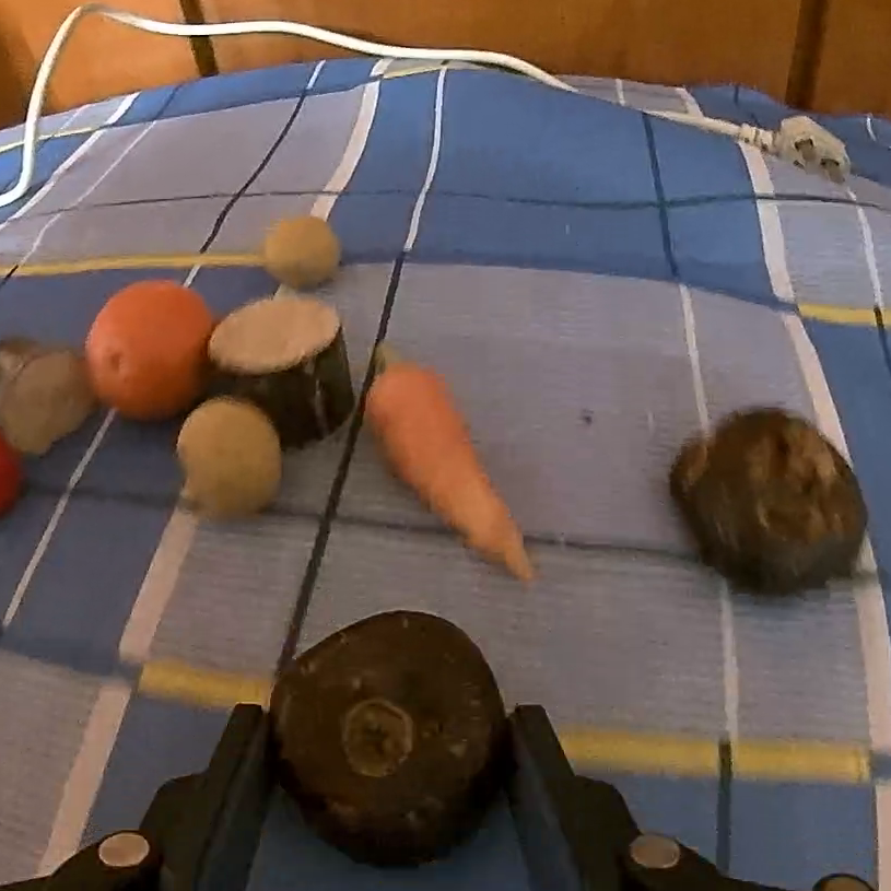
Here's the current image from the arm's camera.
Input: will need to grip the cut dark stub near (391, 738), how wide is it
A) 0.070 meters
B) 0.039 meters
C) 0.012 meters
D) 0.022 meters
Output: B) 0.039 meters
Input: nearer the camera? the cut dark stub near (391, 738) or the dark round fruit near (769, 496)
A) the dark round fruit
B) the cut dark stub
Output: B) the cut dark stub
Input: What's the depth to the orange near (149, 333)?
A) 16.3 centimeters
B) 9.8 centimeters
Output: A) 16.3 centimeters
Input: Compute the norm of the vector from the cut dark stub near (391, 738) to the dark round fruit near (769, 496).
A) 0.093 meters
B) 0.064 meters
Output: A) 0.093 meters
